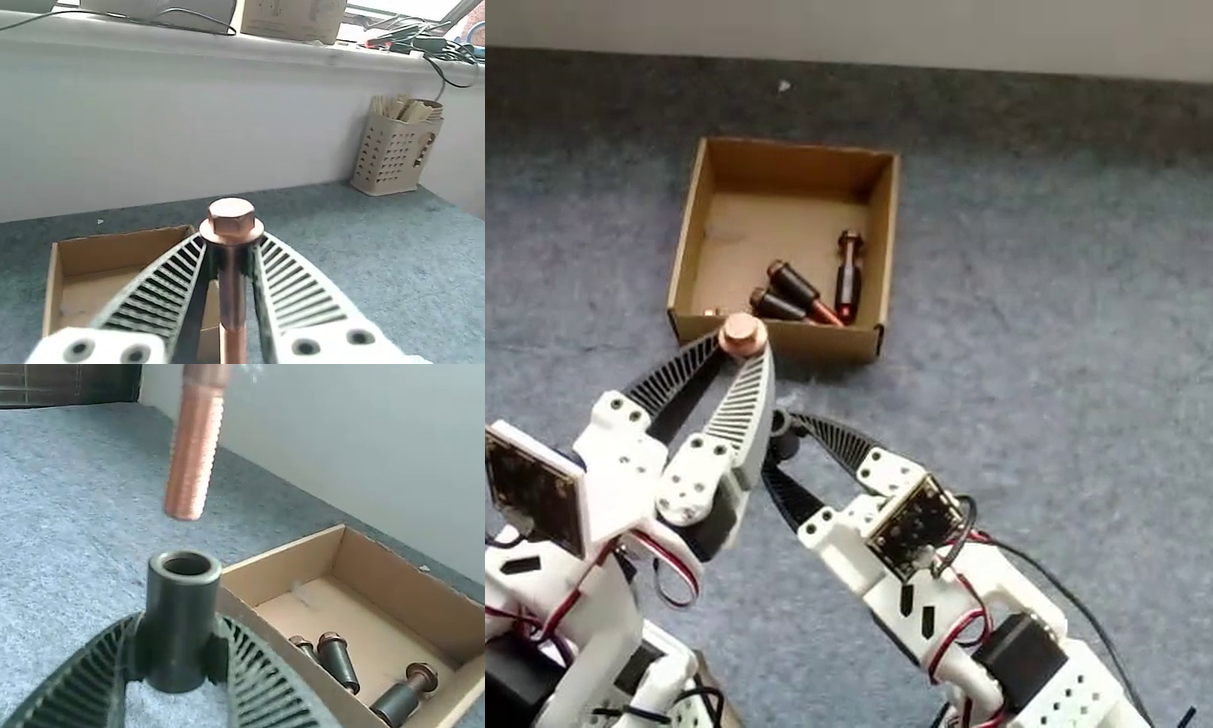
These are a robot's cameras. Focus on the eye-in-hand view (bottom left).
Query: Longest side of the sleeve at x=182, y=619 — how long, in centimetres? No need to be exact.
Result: Approximately 4 cm
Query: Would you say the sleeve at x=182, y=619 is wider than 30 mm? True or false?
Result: False
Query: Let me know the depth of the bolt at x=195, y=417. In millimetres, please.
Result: Approximately 81 mm
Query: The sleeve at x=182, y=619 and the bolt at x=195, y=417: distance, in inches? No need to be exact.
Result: Approximately 2 in
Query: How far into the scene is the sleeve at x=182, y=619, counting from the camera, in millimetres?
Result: Approximately 103 mm
